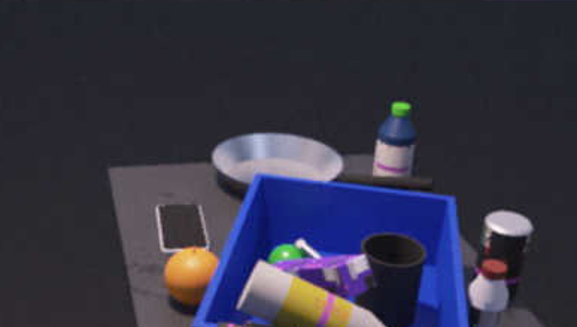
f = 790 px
Q: Is it the can at (504, 247) or the phone at (181, 227) that's farther from the camera?
A: the phone
Q: Can you estimate how far the spot at pixel (176, 230) is from the can at (504, 247)?
A: 0.503 m
Q: How far is the mug at (392, 279) from where the picture was taken?
A: 1.014 m
Q: What depth would a depth sensor at the camera report for the bottle at (395, 145)?
A: 1.394 m
Q: From this vantage point, how far off is the spot at pixel (205, 279)?
A: 1.044 m
Q: Which one is less deep in the scene, the spot at pixel (185, 293) or the spot at pixel (176, 230)?
A: the spot at pixel (185, 293)
Q: Estimate depth: the spot at pixel (120, 321).
A: 2.076 m
